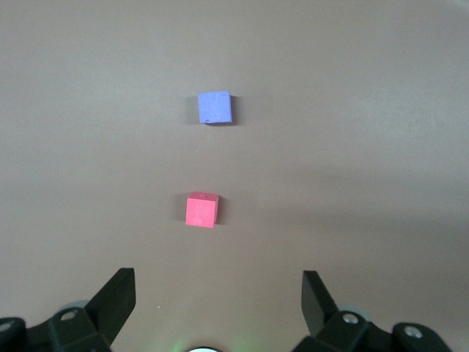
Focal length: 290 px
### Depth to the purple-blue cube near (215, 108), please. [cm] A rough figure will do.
Around 56 cm.

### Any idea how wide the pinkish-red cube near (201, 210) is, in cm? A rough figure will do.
Around 6 cm.

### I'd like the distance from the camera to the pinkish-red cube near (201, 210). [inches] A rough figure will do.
Around 23 in.

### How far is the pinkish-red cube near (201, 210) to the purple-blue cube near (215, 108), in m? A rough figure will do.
Around 0.21 m.

